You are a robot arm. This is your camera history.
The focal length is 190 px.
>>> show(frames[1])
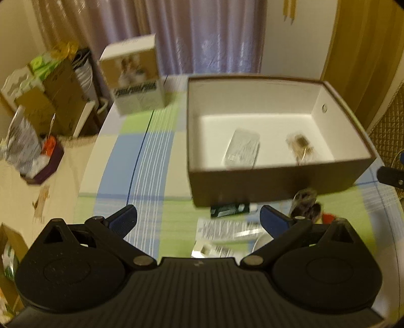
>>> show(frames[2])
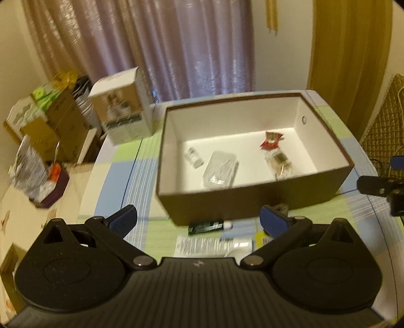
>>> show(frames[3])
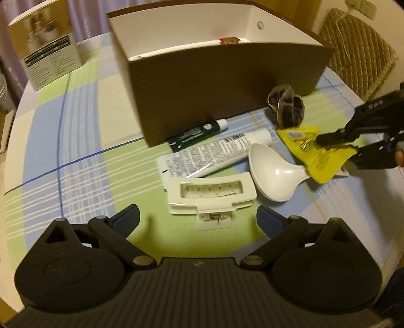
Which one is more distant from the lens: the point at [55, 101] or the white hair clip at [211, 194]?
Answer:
The point at [55, 101] is more distant.
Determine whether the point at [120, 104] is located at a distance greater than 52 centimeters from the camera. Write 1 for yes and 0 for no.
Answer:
0
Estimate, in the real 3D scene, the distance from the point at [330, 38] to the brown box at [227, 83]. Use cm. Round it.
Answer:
Roughly 89 centimeters in a straight line.
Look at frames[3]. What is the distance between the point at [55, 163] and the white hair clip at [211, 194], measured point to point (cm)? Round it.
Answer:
Estimated: 21 centimeters.
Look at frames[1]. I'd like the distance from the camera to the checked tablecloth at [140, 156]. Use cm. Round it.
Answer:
I'd say 40 centimeters.
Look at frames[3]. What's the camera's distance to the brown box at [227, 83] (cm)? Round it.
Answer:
The camera is 20 centimeters from the brown box at [227, 83].
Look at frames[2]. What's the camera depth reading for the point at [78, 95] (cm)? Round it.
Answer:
It's 114 centimeters away.
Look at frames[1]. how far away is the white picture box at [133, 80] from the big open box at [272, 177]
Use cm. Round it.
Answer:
I get 37 centimeters.
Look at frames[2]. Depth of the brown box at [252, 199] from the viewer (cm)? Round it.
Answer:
Roughly 28 centimeters from the viewpoint.
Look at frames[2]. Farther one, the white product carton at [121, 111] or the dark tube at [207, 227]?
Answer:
The white product carton is farther.
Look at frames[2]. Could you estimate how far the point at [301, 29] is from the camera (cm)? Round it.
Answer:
Looks like 52 centimeters.
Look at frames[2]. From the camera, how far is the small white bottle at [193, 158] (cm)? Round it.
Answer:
Its depth is about 43 centimeters.
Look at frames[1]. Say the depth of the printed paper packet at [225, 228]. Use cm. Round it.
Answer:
Depth: 30 centimeters.
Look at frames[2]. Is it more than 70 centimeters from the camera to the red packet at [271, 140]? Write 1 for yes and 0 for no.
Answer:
0
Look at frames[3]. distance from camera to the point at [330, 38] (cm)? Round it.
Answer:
Depth: 60 centimeters.
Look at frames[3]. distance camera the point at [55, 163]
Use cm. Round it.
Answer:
Its depth is about 21 centimeters.
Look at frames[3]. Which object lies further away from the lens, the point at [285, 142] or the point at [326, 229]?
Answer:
That's the point at [285, 142].
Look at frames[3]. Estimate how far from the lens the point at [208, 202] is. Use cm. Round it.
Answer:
Roughly 17 centimeters.
